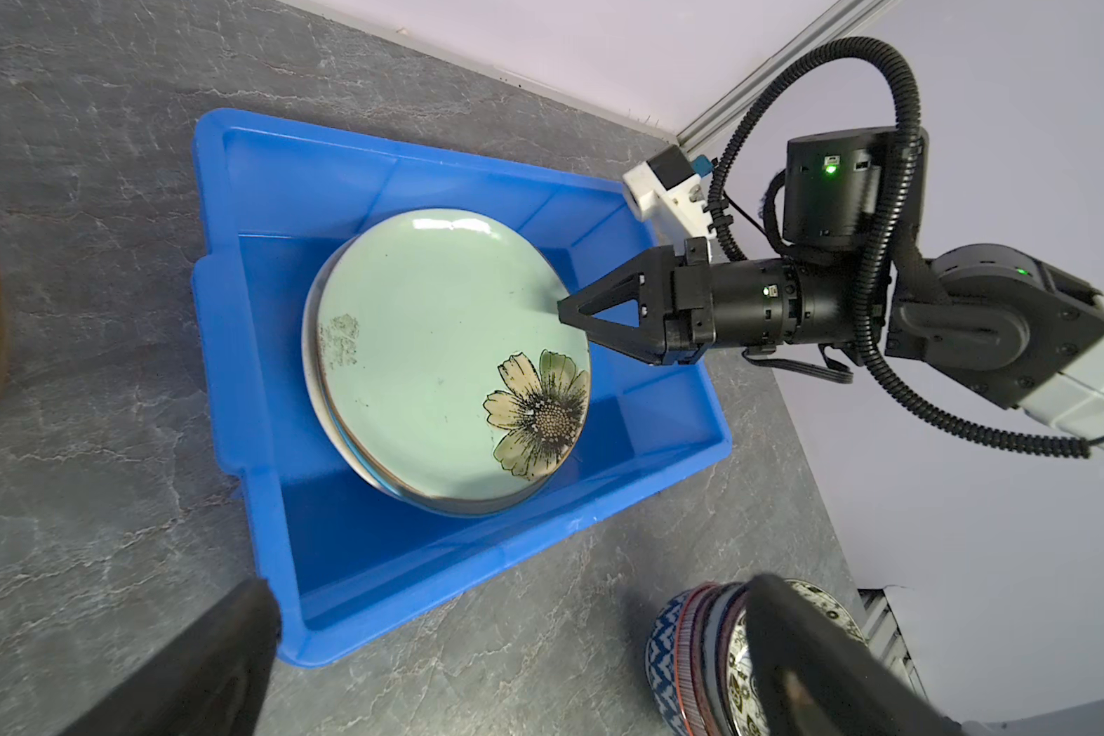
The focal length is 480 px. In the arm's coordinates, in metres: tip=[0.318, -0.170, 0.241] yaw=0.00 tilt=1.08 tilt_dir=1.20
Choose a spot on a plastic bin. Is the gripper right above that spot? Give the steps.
Plastic bin: pixel (360, 562)
Going straight down, the gripper lands at: (311, 615)
Offset right in the image ≈ 0.049 m
Offset up in the image ≈ 0.026 m
Image right, in the arm's axes = (cos(yaw), sin(yaw)) = (cos(0.00), sin(0.00)) = (1.000, 0.000)
Image up, in the arm's axes = (-sin(yaw), cos(yaw)) = (0.000, 1.000)
Move = offset right × image right + offset up × image up = 0.049 × (1.000, 0.000) + 0.026 × (0.000, 1.000) = (0.049, 0.026) m
Goal = tip + move = (0.318, -0.170) + (0.049, 0.026) = (0.367, -0.144) m
Length of the move = √(0.049² + 0.026²) = 0.055 m
Lined up (within 0.02 m)? 0.055 ≥ 0.02, so no
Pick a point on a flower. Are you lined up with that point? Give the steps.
Flower: pixel (542, 412)
Going straight down, the gripper lands at: (311, 615)
Offset right in the image ≈ 0.162 m
Offset up in the image ≈ 0.124 m
Image right, in the arm's axes = (cos(yaw), sin(yaw)) = (cos(0.00), sin(0.00)) = (1.000, 0.000)
Image up, in the arm's axes = (-sin(yaw), cos(yaw)) = (0.000, 1.000)
Move = offset right × image right + offset up × image up = 0.162 × (1.000, 0.000) + 0.124 × (0.000, 1.000) = (0.162, 0.124) m
Goal = tip + move = (0.318, -0.170) + (0.162, 0.124) = (0.480, -0.046) m
Length of the move = √(0.162² + 0.124²) = 0.204 m
Lined up (within 0.02 m)? 0.204 ≥ 0.02, so no
